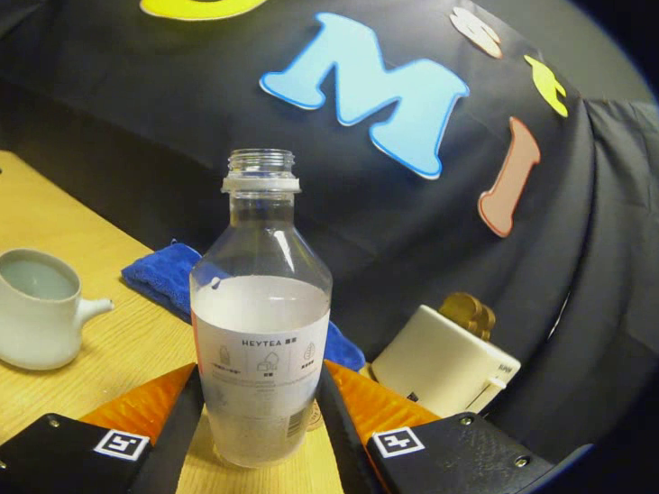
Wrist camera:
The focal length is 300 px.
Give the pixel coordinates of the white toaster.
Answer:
(445, 357)
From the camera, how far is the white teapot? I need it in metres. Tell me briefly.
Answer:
0.088 m from the camera.
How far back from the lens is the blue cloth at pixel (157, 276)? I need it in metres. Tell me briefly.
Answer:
Looks like 0.313 m.
